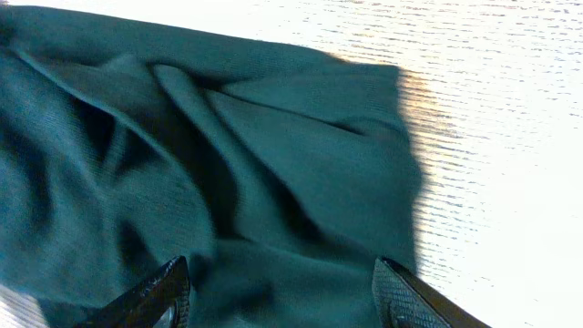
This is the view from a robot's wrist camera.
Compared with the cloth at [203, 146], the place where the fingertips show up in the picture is lower.
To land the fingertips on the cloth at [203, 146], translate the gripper 39 mm left, 22 mm up and 54 mm forward.
